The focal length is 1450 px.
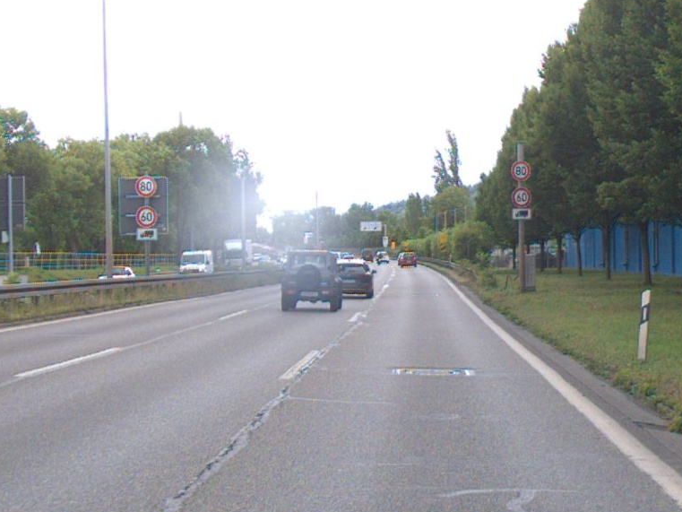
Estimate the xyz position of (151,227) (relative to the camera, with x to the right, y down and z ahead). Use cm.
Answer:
(-693, -100, 5387)

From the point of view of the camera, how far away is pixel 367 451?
11.5 meters

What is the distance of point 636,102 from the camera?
3503 cm

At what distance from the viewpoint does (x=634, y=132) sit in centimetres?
3661

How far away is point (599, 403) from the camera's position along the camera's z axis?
51.7 feet

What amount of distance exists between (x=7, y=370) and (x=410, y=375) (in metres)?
5.37

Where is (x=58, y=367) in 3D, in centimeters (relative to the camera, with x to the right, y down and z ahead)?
(-384, 145, 2015)

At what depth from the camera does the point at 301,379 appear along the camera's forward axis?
18468 millimetres

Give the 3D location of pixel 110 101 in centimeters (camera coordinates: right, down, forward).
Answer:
(-721, -462, 4620)

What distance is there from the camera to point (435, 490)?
950cm

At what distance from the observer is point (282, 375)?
19.4 meters

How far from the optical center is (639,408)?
15.6m

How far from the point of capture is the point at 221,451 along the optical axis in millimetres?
11505
